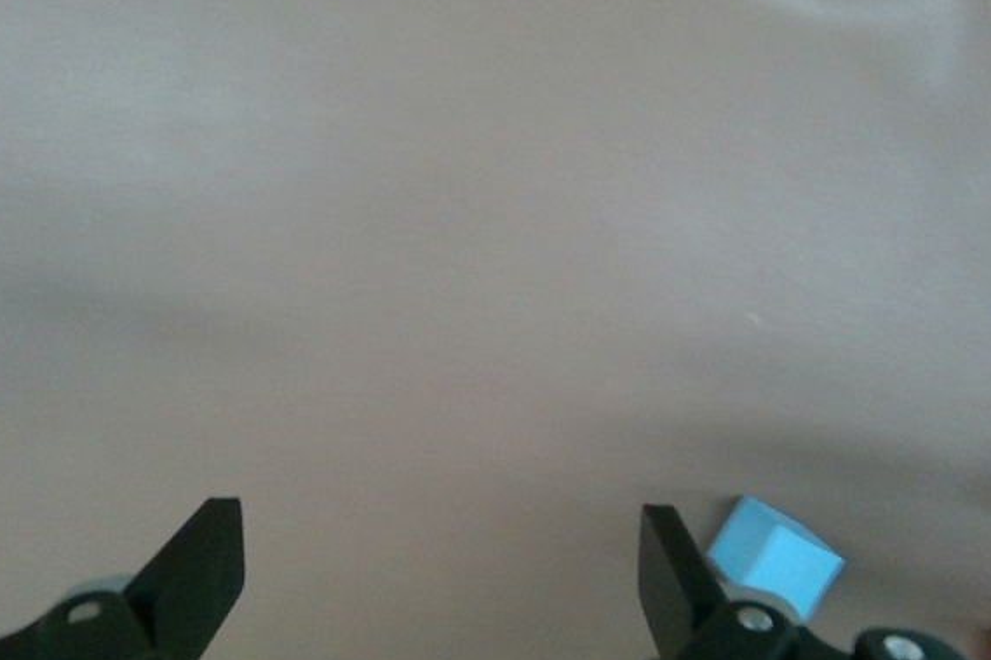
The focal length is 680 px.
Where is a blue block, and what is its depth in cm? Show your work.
Position in the image: (777, 559)
Opposite edges: (759, 587), (795, 521)
Size in pixels = √((795 − 759)² + (587 − 521)²) = 75 px
True size ≈ 5.7 cm
Depth = focal length × true size ÷ size in pixels = 680 × 5.7 ÷ 75 = 51.7 cm
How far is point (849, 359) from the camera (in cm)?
54.9
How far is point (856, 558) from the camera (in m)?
0.566
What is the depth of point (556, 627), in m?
0.556
